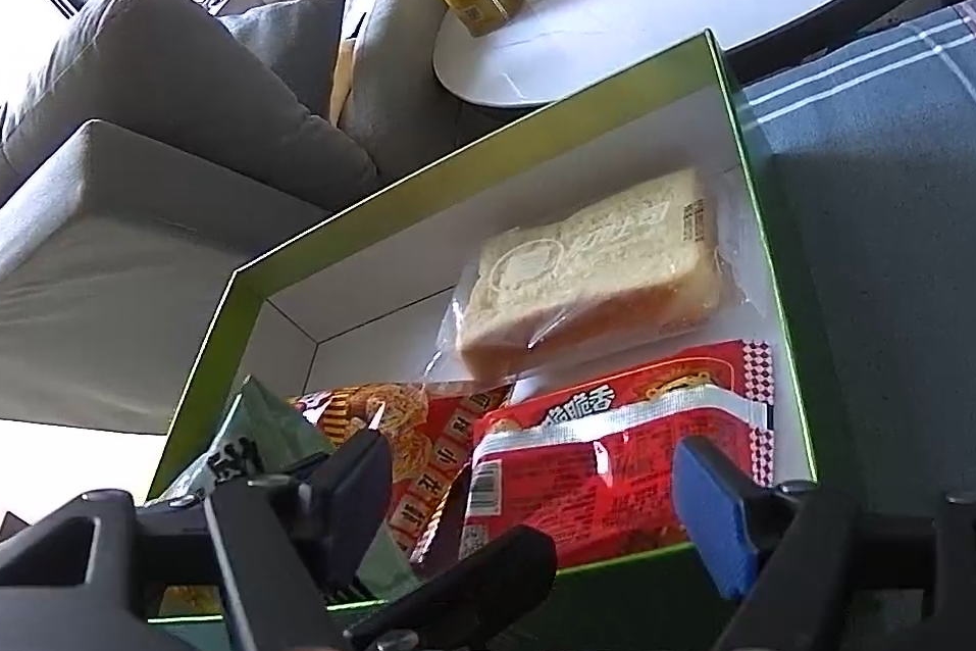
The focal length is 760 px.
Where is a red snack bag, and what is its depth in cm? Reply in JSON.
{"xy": [587, 479], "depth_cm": 21.7}
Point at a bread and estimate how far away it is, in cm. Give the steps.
Position in the image: (627, 266)
Edge pixels: (458, 324), (714, 239)
Apparent size = √((714 - 458)² + (324 - 239)²) = 270 px
Actual size ≈ 10.3 cm
Distance = focal length × actual size / apparent size = 760 × 10.3 / 270 = 29.0 cm
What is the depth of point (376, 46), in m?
0.833
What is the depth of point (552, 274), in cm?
29.1
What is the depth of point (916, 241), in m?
0.238
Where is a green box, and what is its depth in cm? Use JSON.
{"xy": [350, 303], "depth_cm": 38.9}
